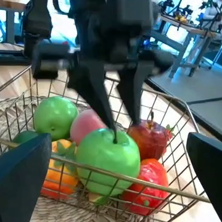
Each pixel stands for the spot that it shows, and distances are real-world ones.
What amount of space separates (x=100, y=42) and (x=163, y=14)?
393.7 centimetres

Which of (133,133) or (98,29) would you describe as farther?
(133,133)

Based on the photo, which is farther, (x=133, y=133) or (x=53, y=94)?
(x=53, y=94)

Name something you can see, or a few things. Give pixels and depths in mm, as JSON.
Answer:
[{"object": "green apple", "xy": [108, 156], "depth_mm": 207}, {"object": "red apple", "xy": [151, 139], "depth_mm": 334}]

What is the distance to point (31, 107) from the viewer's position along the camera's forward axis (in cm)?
45.7

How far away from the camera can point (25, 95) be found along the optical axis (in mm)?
493

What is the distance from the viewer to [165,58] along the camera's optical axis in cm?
26.7

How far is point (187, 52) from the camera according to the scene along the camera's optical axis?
3.81m

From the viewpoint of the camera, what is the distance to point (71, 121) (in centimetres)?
33.0

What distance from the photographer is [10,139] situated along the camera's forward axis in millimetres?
357

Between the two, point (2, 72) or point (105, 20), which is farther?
point (2, 72)

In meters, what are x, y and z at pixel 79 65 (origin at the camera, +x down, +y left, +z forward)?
(-0.048, 0.033, 0.211)

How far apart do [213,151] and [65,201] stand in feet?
0.83

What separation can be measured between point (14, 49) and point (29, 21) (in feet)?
0.63

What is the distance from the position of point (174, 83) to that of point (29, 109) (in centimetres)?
307.5

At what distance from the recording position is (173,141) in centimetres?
50.6

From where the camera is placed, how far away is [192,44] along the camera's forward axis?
3.81 metres

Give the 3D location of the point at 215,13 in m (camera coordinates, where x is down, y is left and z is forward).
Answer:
(-1.729, -1.846, 3.600)
